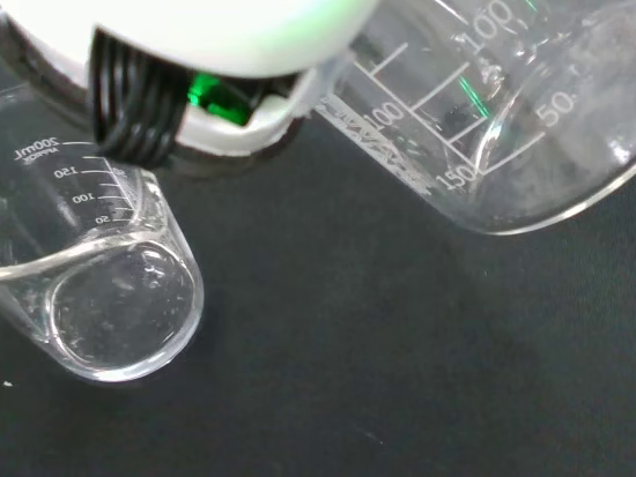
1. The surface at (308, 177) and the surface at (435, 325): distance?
approx. 0.087 metres
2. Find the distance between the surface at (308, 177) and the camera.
approx. 0.314 metres
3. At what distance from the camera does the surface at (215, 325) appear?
approx. 0.283 metres
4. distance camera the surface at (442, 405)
approx. 0.263 metres
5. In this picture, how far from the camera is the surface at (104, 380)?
approx. 0.270 metres
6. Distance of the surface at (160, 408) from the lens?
approx. 0.268 metres
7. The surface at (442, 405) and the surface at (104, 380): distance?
approx. 0.127 metres
